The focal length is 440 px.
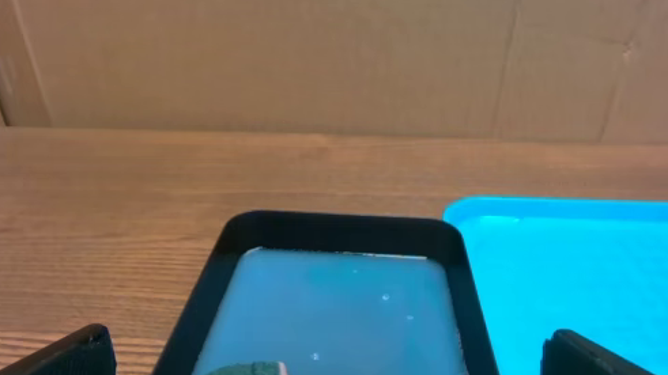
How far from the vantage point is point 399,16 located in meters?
0.552

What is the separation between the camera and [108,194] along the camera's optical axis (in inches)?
18.80

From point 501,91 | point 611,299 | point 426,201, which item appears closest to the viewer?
point 611,299

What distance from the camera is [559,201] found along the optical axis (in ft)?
1.426

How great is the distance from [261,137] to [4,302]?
36.0 centimetres

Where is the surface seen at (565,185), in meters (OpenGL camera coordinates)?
(0.260, 0.002, -0.497)

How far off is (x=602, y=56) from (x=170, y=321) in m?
0.576

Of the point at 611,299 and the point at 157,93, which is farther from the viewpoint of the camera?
the point at 157,93

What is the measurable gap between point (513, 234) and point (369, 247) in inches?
5.55

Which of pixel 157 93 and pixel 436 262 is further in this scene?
pixel 157 93

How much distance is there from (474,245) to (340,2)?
34.2 cm

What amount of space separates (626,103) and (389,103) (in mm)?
310

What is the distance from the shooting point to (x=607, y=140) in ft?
1.994

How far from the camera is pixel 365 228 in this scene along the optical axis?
1.213ft

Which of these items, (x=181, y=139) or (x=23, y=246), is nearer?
(x=23, y=246)

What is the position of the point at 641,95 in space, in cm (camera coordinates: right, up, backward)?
(40.0, 12.0, -57.5)

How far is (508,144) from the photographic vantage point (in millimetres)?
596

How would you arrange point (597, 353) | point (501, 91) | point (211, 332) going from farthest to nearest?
point (501, 91) > point (211, 332) > point (597, 353)

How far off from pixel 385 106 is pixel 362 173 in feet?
0.438

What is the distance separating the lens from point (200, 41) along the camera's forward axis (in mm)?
590

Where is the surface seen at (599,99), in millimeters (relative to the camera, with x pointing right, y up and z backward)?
(349, 115, -582)

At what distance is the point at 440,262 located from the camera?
0.365m

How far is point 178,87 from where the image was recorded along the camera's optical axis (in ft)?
2.046
